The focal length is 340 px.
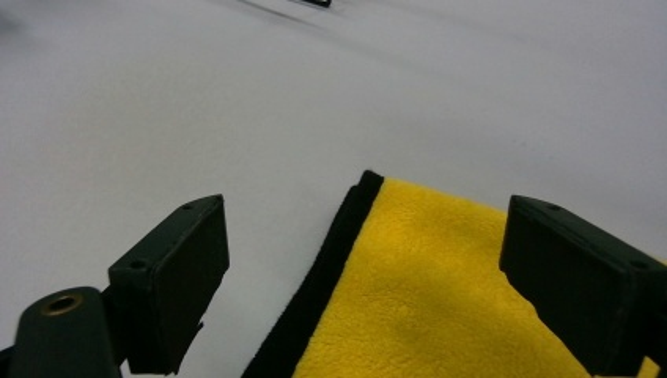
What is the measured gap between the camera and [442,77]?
0.219 metres

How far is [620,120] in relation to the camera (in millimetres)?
186

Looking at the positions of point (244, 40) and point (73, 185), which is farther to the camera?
point (244, 40)

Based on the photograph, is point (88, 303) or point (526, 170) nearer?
point (88, 303)

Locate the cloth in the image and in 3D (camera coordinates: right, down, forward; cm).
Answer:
[425,301], at (3.9, 4.7, 14.2)

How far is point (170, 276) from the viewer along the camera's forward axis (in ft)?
0.222

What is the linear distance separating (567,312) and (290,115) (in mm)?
177

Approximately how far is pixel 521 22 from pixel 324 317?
0.794 ft

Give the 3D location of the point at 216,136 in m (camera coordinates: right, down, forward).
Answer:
(-0.073, -0.033, 0.213)

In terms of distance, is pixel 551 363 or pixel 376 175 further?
pixel 376 175

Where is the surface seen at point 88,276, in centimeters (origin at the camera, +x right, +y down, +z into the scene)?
(-12.2, 4.4, 16.9)

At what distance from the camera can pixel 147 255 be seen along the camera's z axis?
67mm

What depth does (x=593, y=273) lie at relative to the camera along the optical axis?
0.068 metres

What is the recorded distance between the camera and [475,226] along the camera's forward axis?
158 mm

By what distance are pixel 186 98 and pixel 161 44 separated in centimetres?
7.8

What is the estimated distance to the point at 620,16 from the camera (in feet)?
0.767

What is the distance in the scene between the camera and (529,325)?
0.134 metres

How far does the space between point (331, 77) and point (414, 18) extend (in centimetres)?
8.8
